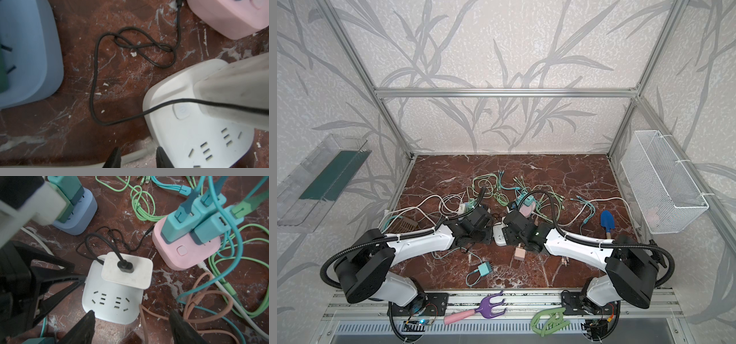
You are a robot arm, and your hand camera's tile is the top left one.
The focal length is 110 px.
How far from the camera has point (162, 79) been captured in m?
0.127

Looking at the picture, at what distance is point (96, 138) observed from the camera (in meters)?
0.112

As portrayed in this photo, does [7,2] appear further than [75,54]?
No

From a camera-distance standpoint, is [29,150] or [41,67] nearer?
[41,67]

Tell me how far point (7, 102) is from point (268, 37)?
0.968ft

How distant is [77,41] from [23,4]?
0.131 ft

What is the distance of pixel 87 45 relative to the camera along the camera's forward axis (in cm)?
11.6

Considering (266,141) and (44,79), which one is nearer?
(44,79)

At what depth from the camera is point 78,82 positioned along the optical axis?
11.3 centimetres

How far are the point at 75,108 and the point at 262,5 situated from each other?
0.215 m

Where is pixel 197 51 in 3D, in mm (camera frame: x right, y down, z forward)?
(77, -37, 136)

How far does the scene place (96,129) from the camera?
0.113 metres

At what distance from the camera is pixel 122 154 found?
4.53 inches

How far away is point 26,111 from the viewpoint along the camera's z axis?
0.342ft

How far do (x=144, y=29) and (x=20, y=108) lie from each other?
0.139 m

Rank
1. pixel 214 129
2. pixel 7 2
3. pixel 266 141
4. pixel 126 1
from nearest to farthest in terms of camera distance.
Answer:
pixel 7 2, pixel 214 129, pixel 126 1, pixel 266 141

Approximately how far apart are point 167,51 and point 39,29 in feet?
0.370

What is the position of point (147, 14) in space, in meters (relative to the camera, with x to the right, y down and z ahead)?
(0.015, -0.071, 0.128)

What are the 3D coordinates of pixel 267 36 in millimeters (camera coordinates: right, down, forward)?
(190, -62, 155)

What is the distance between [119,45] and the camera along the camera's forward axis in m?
0.120

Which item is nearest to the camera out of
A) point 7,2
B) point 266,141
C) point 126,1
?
point 7,2

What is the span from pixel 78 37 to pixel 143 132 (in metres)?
0.112

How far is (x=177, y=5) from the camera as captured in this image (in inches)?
5.14
